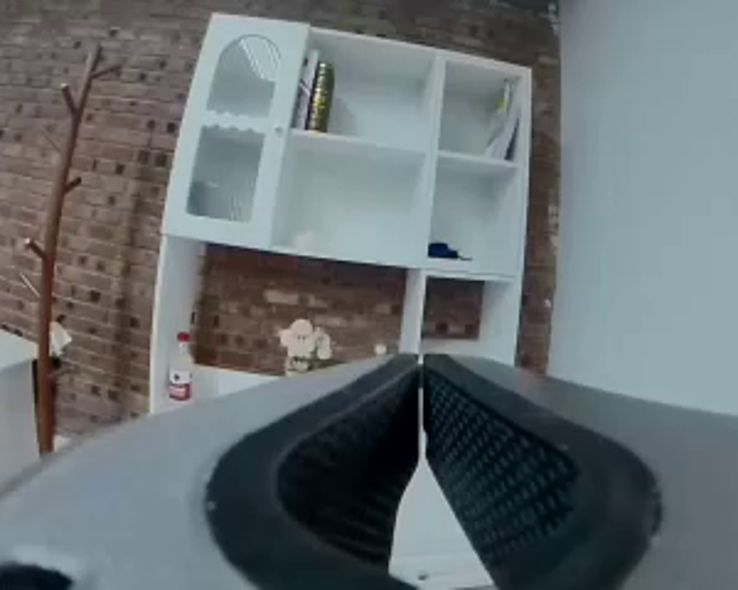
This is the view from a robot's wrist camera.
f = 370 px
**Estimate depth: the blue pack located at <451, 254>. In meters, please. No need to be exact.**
1.10

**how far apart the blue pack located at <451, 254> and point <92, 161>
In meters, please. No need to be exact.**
1.35

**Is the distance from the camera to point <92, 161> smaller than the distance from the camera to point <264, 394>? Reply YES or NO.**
NO.

